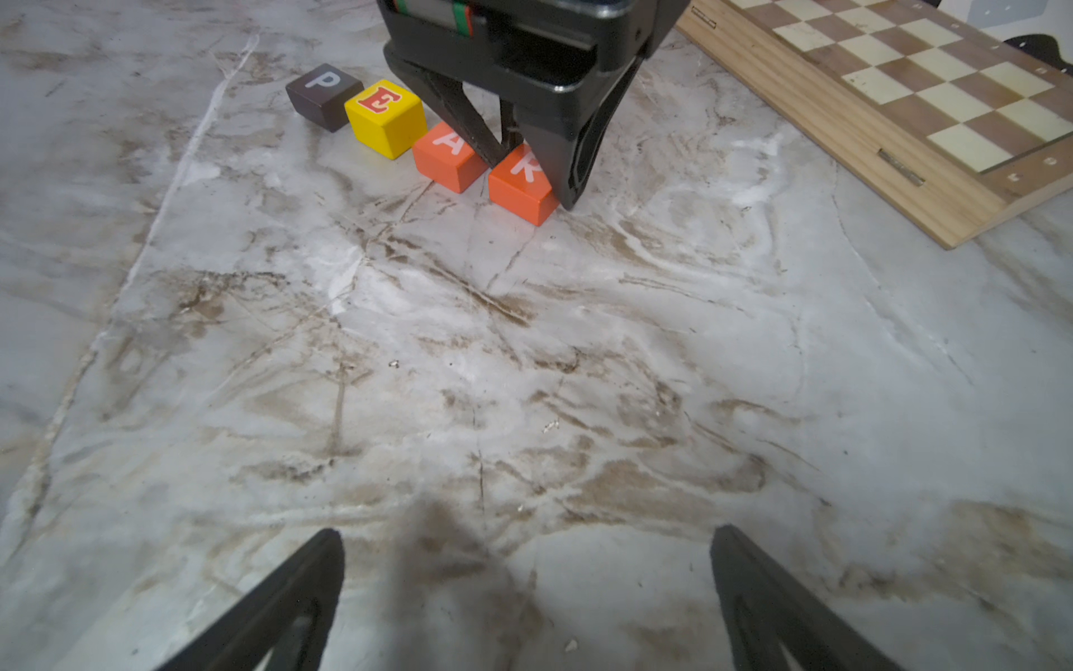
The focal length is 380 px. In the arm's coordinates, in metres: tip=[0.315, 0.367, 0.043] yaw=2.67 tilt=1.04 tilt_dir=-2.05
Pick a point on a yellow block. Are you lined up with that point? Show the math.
Yellow block: at (385, 110)
Where the gripper would land, going straight down: (529, 557)
Gap right in the image ≈ -0.075 m
Gap up in the image ≈ 0.185 m
Image right, in the arm's axes = (cos(yaw), sin(yaw)) = (cos(2.67), sin(2.67)) = (-0.891, 0.454)
Image up, in the arm's axes = (-sin(yaw), cos(yaw)) = (-0.454, -0.891)
Move = gap right · image right + gap up · image up = -0.075 · (-0.891, 0.454) + 0.185 · (-0.454, -0.891) = (-0.017, -0.199) m
New position = tip + move = (0.315, 0.367) + (-0.017, -0.199) = (0.298, 0.168) m
Distance to move = √((-0.017)² + (-0.199)²) = 0.200 m
Lined up (within 0.02 m)? 0.200 ≥ 0.02, so no
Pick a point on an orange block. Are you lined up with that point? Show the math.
Orange block: at (520, 187)
Where the gripper would land, going straight down: (529, 557)
Gap right in the image ≈ -0.006 m
Gap up in the image ≈ 0.139 m
Image right, in the arm's axes = (cos(yaw), sin(yaw)) = (cos(2.67), sin(2.67)) = (-0.891, 0.454)
Image up, in the arm's axes = (-sin(yaw), cos(yaw)) = (-0.454, -0.891)
Move = gap right · image right + gap up · image up = -0.006 · (-0.891, 0.454) + 0.139 · (-0.454, -0.891) = (-0.058, -0.127) m
New position = tip + move = (0.315, 0.367) + (-0.058, -0.127) = (0.257, 0.240) m
Distance to move = √((-0.058)² + (-0.127)²) = 0.140 m
Lined up (within 0.02 m)? 0.140 ≥ 0.02, so no
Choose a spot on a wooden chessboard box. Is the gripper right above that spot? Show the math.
Wooden chessboard box: at (940, 113)
Where the gripper would land, going straight down: (529, 557)
Gap right in the image ≈ 0.200 m
Gap up in the image ≈ 0.177 m
Image right, in the arm's axes = (cos(yaw), sin(yaw)) = (cos(2.67), sin(2.67)) = (-0.891, 0.454)
Image up, in the arm's axes = (-sin(yaw), cos(yaw)) = (-0.454, -0.891)
Move = gap right · image right + gap up · image up = 0.200 · (-0.891, 0.454) + 0.177 · (-0.454, -0.891) = (-0.259, -0.067) m
New position = tip + move = (0.315, 0.367) + (-0.259, -0.067) = (0.056, 0.300) m
Distance to move = √((-0.259)² + (-0.067)²) = 0.268 m
Lined up (within 0.02 m)? 0.268 ≥ 0.02, so no
